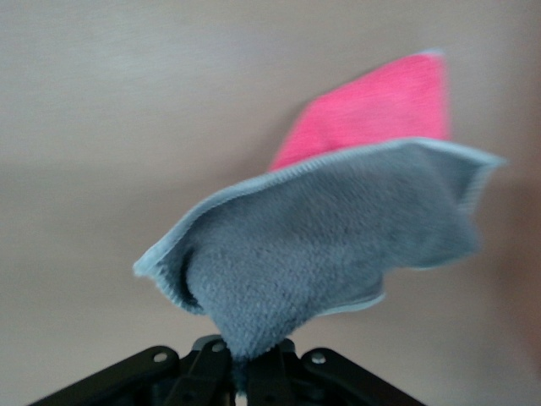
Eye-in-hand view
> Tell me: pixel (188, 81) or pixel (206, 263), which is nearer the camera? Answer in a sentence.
Measured from the camera, the closer of pixel (188, 81) and pixel (206, 263) is pixel (206, 263).
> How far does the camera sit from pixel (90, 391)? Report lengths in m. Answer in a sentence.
Pixel (90, 391) has a depth from the camera of 0.093m.
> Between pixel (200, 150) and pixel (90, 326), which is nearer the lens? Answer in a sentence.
When pixel (90, 326) and pixel (200, 150) are compared by distance to the camera, the closer is pixel (200, 150).
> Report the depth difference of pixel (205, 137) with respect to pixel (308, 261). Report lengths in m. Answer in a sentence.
The depth of pixel (205, 137) exceeds that of pixel (308, 261) by 0.088m.
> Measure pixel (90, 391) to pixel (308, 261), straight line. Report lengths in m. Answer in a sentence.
distance from pixel (90, 391) to pixel (308, 261) is roughly 0.084m
